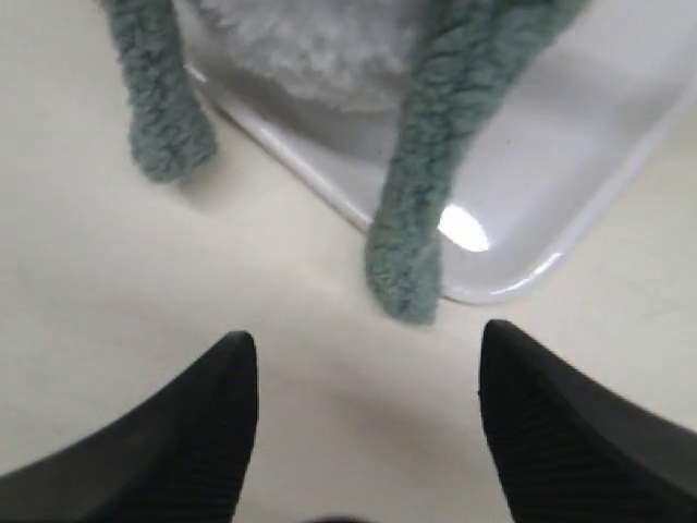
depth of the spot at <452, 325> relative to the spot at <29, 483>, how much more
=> ~6.0 inches
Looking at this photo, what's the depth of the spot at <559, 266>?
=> ~8.5 inches
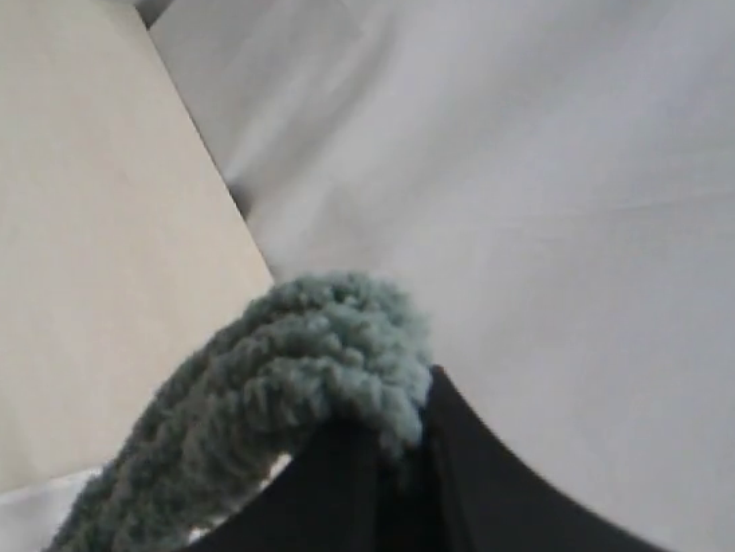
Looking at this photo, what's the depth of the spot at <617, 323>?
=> ~18.7 inches
